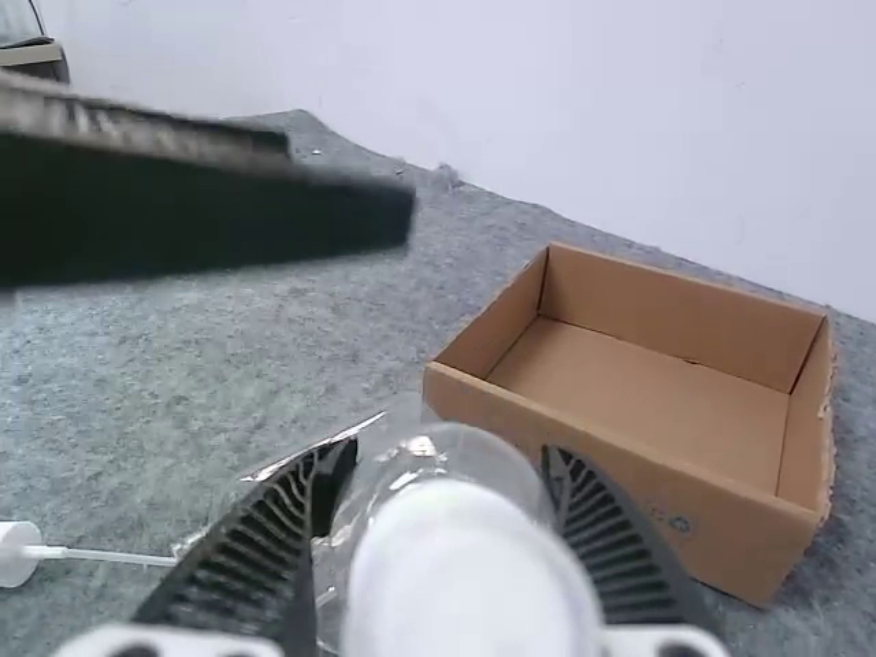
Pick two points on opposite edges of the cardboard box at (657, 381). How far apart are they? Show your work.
Physical span ≈ 18.3 cm
Endpoints: (508, 287), (830, 490)
Apparent span = √((830 - 508)² + (490 - 287)²) = 381 px
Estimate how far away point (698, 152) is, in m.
0.447
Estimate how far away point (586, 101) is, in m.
0.483
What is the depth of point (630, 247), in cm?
49.4
